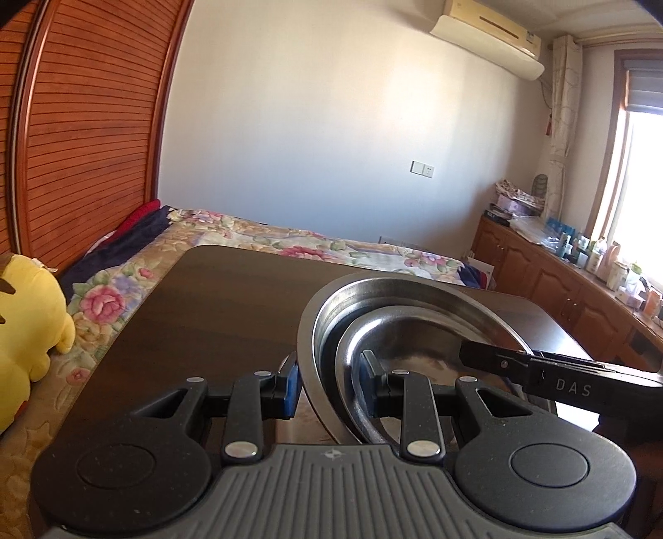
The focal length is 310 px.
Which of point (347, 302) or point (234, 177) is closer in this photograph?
point (347, 302)

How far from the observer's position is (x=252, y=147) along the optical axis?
1.872 metres

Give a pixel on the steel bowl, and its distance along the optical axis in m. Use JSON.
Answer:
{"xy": [414, 307], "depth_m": 0.208}

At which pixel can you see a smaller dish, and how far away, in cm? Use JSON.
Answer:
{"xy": [410, 353], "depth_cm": 20.1}

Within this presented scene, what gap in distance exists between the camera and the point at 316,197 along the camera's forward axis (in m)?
2.068

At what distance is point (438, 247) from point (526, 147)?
115.3 centimetres

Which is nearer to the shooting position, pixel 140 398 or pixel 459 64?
pixel 140 398

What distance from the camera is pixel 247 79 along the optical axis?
1.646 meters

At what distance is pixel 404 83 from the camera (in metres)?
1.728

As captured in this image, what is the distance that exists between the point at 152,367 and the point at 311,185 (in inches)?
76.92

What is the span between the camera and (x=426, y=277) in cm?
128.1

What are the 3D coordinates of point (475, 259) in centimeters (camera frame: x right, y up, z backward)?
(108.6, 22.0, -222.1)

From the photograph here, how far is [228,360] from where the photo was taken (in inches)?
10.37

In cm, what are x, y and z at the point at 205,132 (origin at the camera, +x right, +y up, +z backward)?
(-87.8, 105.5, -178.0)

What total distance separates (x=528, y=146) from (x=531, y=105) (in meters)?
0.359

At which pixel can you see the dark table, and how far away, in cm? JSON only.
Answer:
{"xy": [232, 303], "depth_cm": 34.2}

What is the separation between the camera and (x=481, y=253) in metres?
2.149

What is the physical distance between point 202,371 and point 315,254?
3.333 ft

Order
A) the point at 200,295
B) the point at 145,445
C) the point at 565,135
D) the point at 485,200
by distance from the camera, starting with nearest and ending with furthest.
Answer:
1. the point at 145,445
2. the point at 200,295
3. the point at 565,135
4. the point at 485,200

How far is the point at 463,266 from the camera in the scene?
143.4 cm
